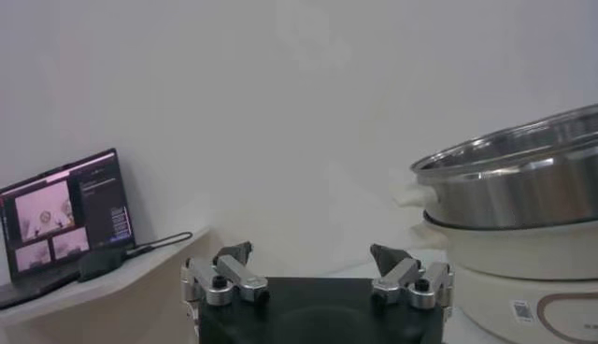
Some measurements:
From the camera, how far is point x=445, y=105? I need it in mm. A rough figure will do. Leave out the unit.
681
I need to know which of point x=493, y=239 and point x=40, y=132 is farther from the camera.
point x=40, y=132
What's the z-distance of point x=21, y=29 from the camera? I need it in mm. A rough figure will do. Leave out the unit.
814
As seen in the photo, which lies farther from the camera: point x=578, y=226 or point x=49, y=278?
point x=49, y=278
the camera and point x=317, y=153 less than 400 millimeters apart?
no
